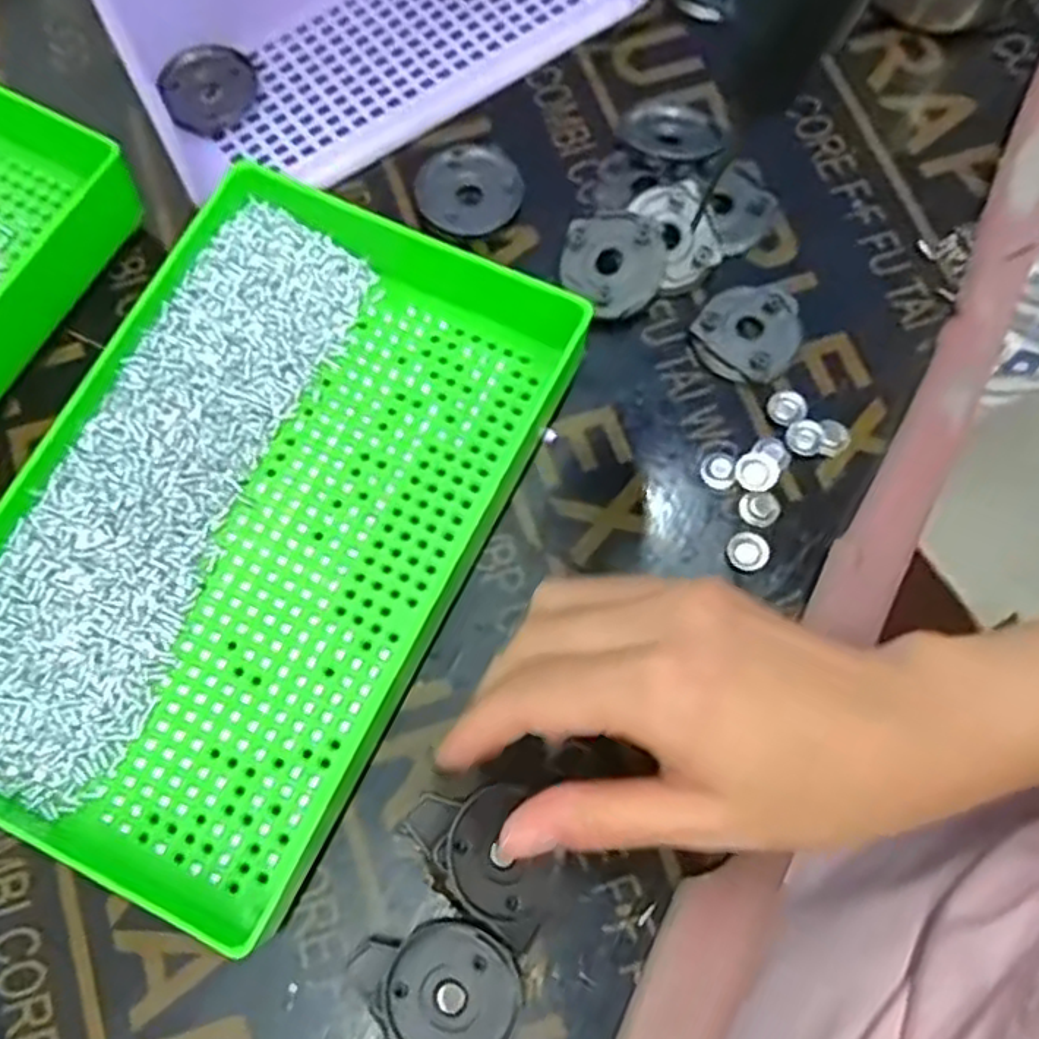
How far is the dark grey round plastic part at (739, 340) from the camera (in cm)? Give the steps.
Opposite edges: (689, 334), (802, 334)
Real size ~ 4.4 cm
Size in the image = 802 - 689 = 113 px
Focal length ~ 850 px
Depth = focal length * real size / size in the image = 850 * 4.4 / 113 = 33.1 cm
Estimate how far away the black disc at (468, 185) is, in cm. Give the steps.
Opposite edges: (412, 192), (524, 192)
Real size ~ 4.6 cm
Size in the image = 524 - 412 = 112 px
Depth = focal length * real size / size in the image = 850 * 4.6 / 112 = 34.9 cm
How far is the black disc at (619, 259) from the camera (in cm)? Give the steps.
Opposite edges: (612, 211), (612, 322)
Real size ~ 4.4 cm
Size in the image = 322 - 211 = 111 px
Depth = focal length * real size / size in the image = 850 * 4.4 / 111 = 33.7 cm
